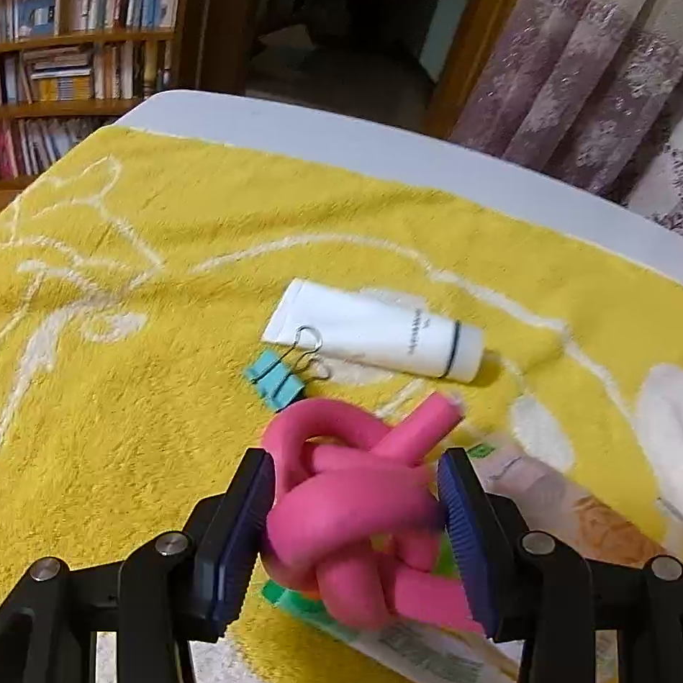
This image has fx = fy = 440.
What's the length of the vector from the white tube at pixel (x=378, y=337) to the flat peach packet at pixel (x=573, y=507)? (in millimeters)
113 mm
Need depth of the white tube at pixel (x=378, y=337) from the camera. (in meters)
0.201 m
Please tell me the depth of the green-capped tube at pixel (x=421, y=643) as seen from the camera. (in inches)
4.7 in
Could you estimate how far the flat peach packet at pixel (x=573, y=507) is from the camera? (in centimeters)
14.9 cm
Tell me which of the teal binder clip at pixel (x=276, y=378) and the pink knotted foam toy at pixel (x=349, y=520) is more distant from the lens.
the teal binder clip
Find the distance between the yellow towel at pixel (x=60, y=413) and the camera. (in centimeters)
14.9 cm
